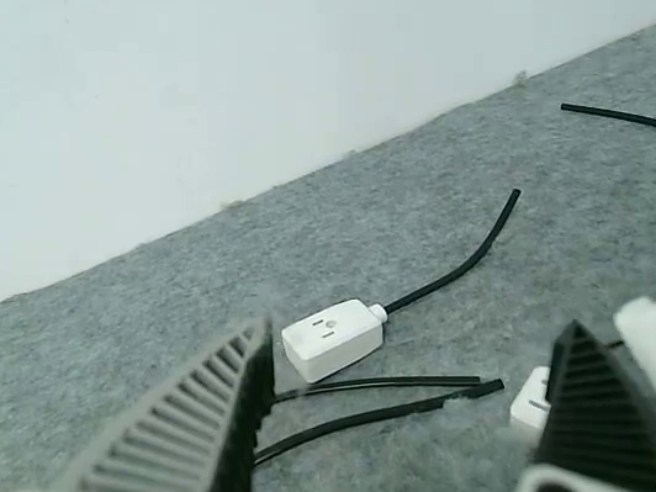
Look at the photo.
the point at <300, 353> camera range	29 cm
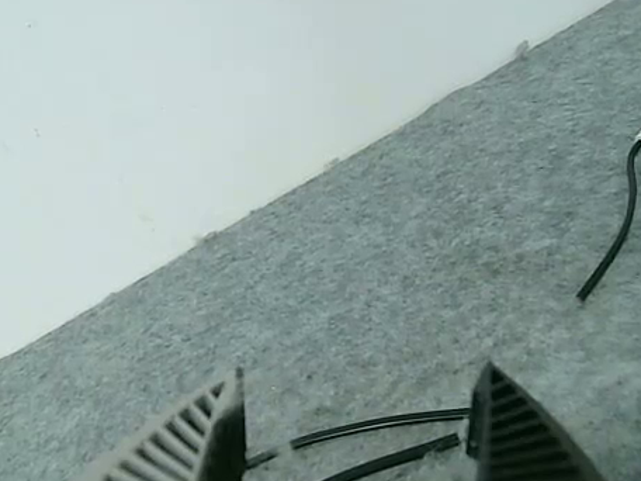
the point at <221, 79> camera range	45 cm
